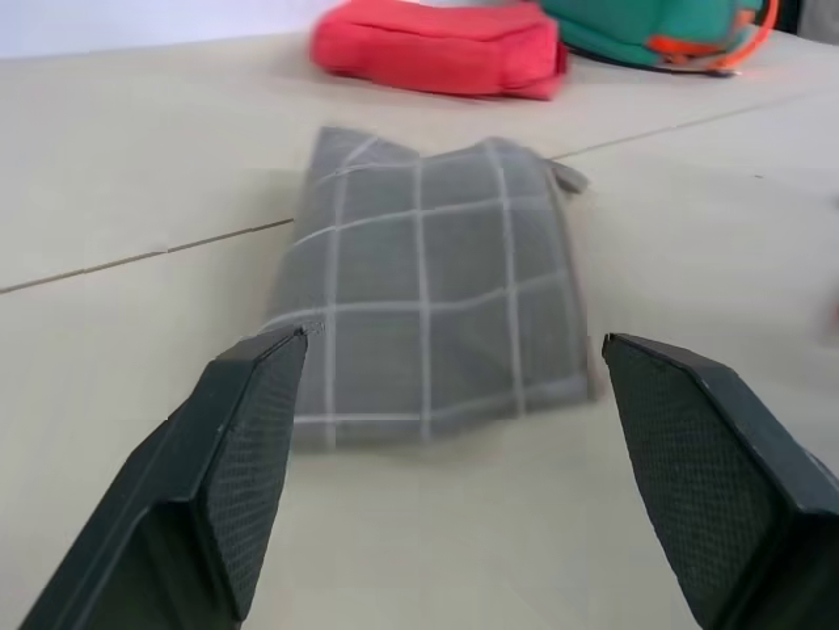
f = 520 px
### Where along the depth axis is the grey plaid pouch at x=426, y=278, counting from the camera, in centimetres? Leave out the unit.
20

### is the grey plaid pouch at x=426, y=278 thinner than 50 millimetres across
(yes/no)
No

